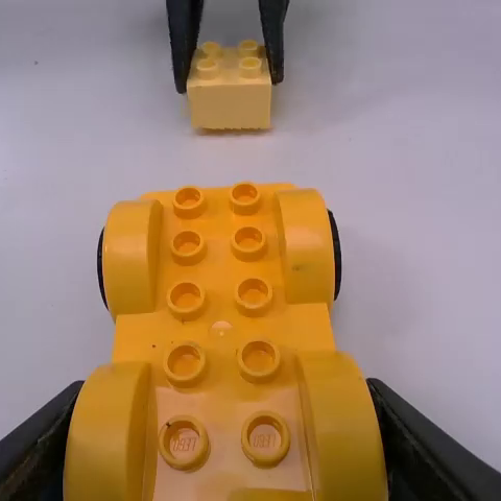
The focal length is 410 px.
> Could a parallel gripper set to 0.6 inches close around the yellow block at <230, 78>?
nope
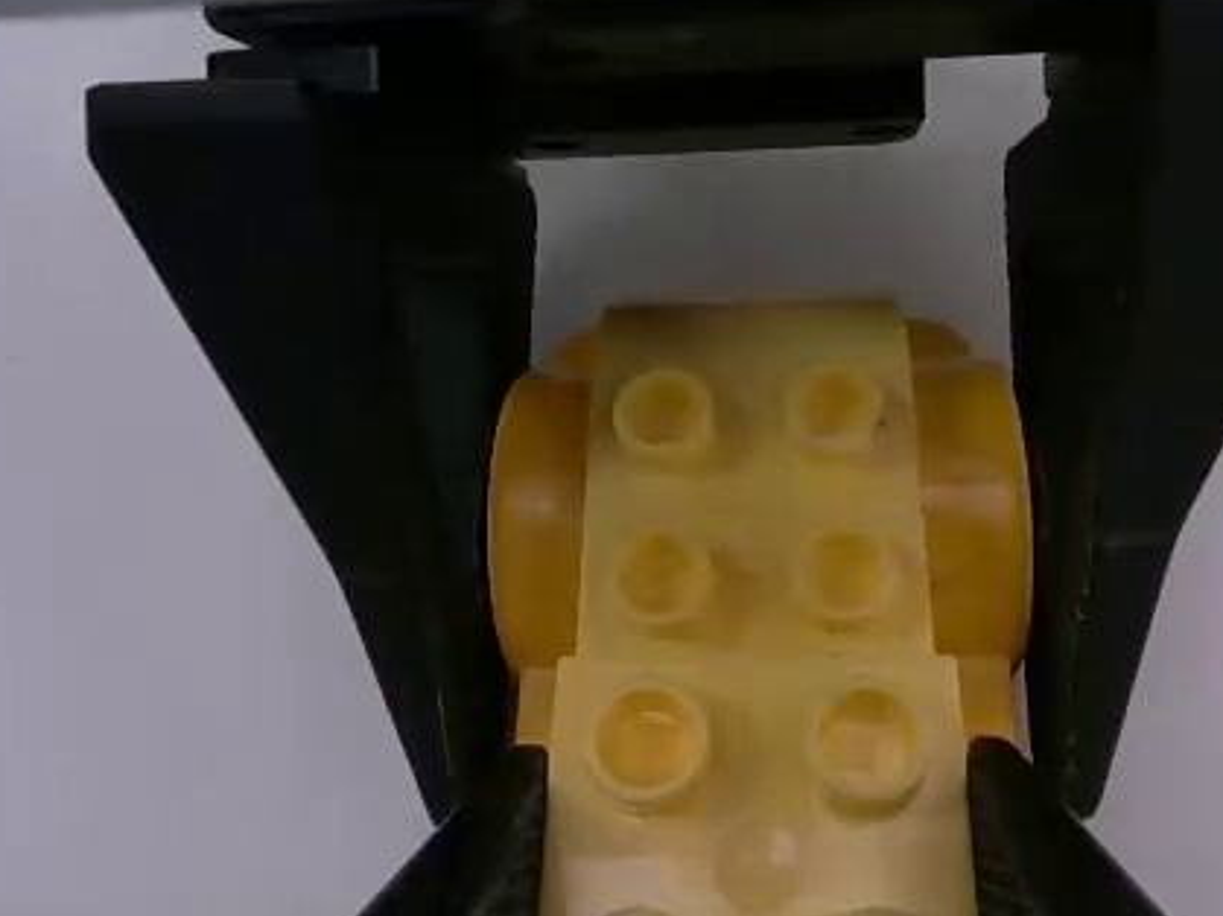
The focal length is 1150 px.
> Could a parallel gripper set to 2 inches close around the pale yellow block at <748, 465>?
yep
